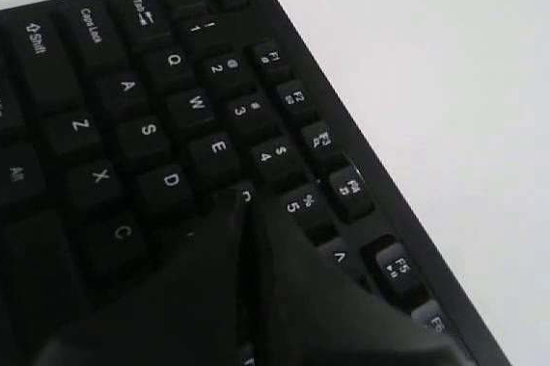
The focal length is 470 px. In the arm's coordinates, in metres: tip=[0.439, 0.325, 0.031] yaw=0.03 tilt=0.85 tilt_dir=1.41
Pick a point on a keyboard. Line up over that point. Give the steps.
Keyboard: pixel (98, 113)
Going straight down, the gripper lands at: (225, 266)
Error right in the picture ≈ -0.044 m
Error up in the picture ≈ 0.047 m
Picture right, in the arm's axes = (cos(yaw), sin(yaw)) = (cos(0.03), sin(0.03)) = (1.000, 0.030)
Picture up, in the arm's axes = (-sin(yaw), cos(yaw)) = (-0.030, 1.000)
Move = error right × picture right + error up × picture up = -0.044 × (1.000, 0.030) + 0.047 × (-0.030, 1.000) = (-0.045, 0.046) m
New position = tip + move = (0.439, 0.325) + (-0.045, 0.046) = (0.394, 0.371) m
Length of the move = √((-0.045)² + 0.046²) = 0.064 m
Already lined up (within 0.02 m)? 0.064 ≥ 0.02, so no
